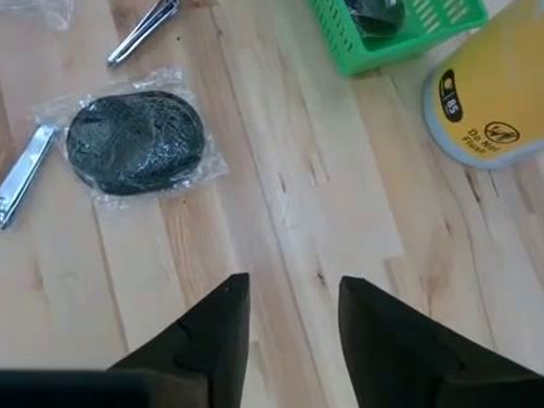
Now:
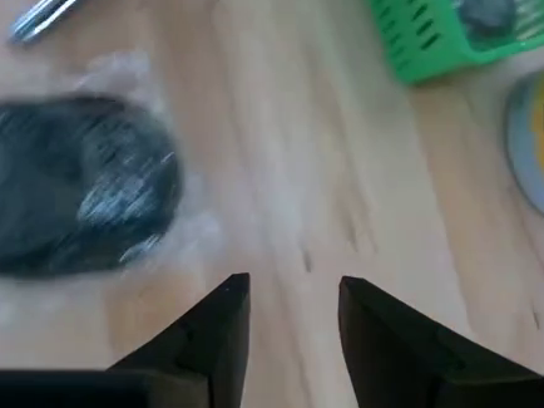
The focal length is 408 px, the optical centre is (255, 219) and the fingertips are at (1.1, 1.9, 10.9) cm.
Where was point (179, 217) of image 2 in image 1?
[204, 159]
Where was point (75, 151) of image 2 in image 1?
[144, 123]
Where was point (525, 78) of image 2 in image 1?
[434, 67]
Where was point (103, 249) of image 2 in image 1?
[161, 177]
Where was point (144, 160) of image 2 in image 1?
[182, 126]
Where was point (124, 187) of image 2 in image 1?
[172, 141]
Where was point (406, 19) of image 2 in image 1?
[337, 34]
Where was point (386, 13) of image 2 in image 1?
[329, 31]
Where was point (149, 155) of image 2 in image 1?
[185, 123]
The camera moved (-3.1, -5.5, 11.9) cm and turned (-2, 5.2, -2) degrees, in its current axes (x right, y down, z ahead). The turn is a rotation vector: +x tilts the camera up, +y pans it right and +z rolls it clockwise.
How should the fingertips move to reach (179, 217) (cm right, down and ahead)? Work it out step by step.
Same point in image 1: (204, 159)
Lens distortion: small
Corrected for the turn = (204, 159) rotated by (2, -5.2, 2) degrees = (168, 141)
Parallax in y = 141 - 217 = -76 px
Pixels from centre = 141 - 219 = -78 px
Depth = (focal length * move down - pixels from centre * move ahead) / parallax = (408 * (-5.5) - (-78) * 11.9) / (-76) = (-2244 - (-928.2)) / (-76) = -1315.8 / (-76) = 17.3 cm
Right of the camera = (x - centre x) * depth / focal length = (179 - 255) * 17.3 / 408 = -3.2 cm
Down from the camera = (y - centre y) * depth / focal length = (217 - 219) * 17.3 / 408 = -0.1 cm
Offset = (right, down, depth) - fingertips = (-3.2, -0.1, 17.3) - (1.1, 1.9, 10.9) = (-4.3, -2.0, 6.4) cm
Would the fingertips close on that exact spot? no
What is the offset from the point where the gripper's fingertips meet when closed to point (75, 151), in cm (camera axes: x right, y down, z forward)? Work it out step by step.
Same point in image 1: (144, 123)
Lens distortion: small
Corrected for the turn = (144, 123) rotated by (2, -5.2, 2) degrees = (106, 100)
Parallax in y = 100 - 151 = -51 px
Pixels from centre = 100 - 219 = -119 px
Depth = (focal length * move down - pixels from centre * move ahead) / parallax = (408 * (-5.5) - (-119) * 11.9) / (-51) = (-2244 - (-1416.1)) / (-51) = -827.9 / (-51) = 16.2 cm
Right of the camera = (x - centre x) * depth / focal length = (75 - 255) * 16.2 / 408 = -7.1 cm
Down from the camera = (y - centre y) * depth / focal length = (151 - 219) * 16.2 / 408 = -2.7 cm
Offset = (right, down, depth) - fingertips = (-7.1, -2.7, 16.2) - (1.1, 1.9, 10.9) = (-8.2, -4.6, 5.3) cm
Would the fingertips close on that exact spot? no
